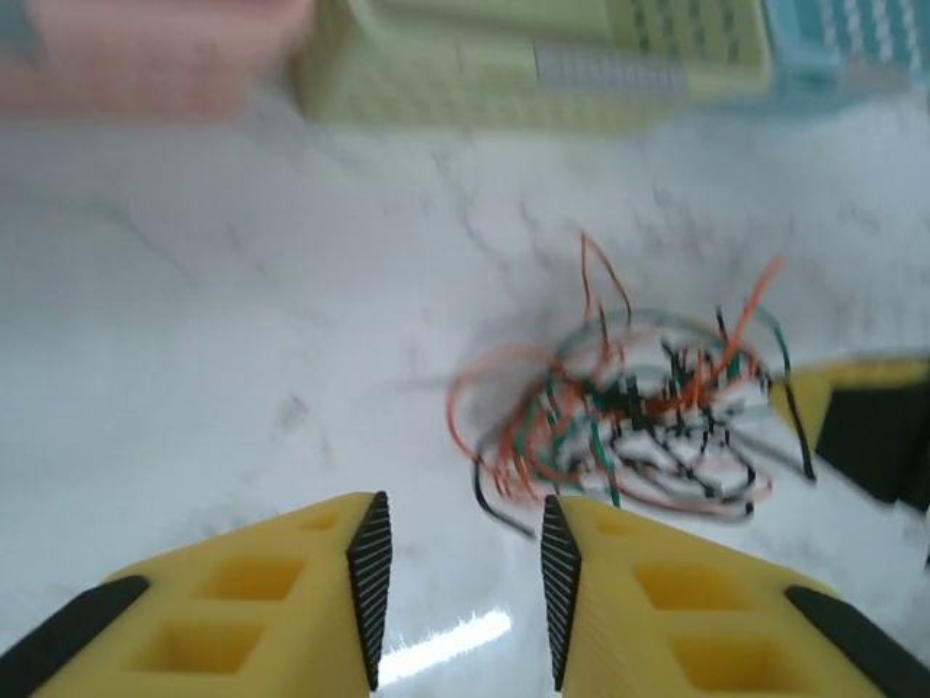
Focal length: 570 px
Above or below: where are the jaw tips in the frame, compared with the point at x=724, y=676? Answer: above
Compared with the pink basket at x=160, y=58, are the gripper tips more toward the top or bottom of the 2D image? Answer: bottom
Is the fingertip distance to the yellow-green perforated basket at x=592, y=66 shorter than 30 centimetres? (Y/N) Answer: Y
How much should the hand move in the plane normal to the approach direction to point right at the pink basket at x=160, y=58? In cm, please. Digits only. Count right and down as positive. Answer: -8.8, -6.6
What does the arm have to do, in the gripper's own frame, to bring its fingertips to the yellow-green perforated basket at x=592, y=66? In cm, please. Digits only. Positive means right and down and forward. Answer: 4.3, -6.2, 15.9
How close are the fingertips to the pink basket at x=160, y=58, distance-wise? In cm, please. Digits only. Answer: 15.4
